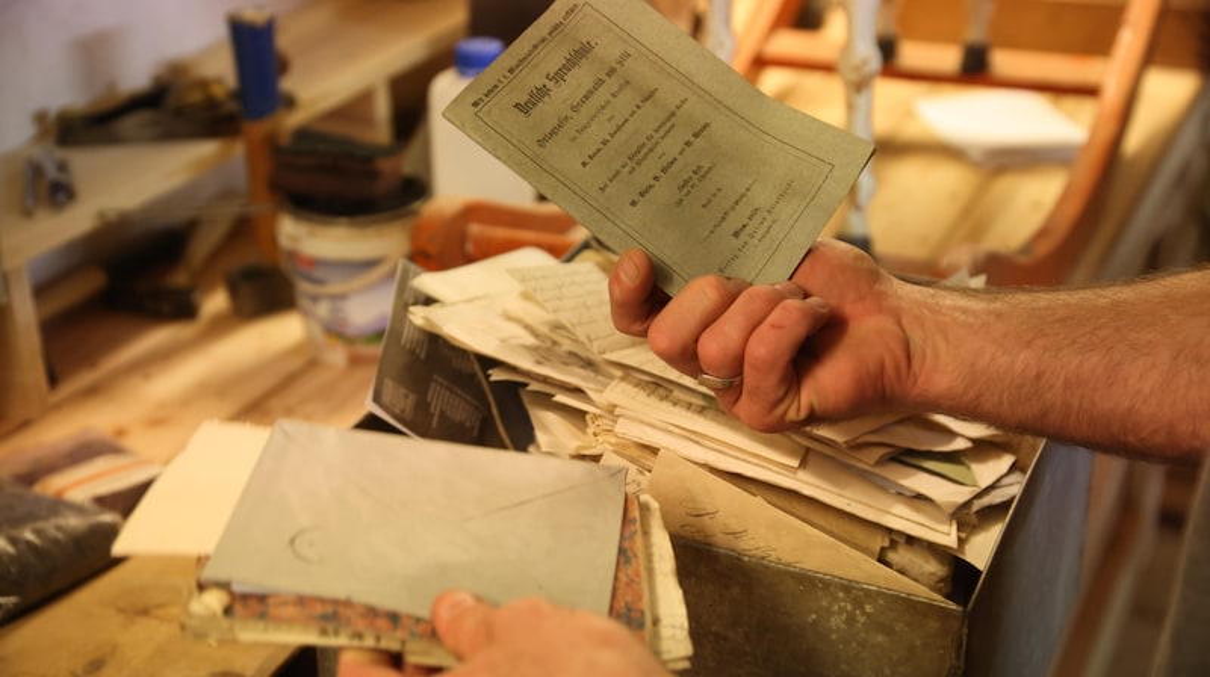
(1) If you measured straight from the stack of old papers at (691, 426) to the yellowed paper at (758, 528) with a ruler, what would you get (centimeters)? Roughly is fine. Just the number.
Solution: 8
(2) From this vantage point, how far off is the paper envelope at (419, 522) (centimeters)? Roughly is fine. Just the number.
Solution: 90
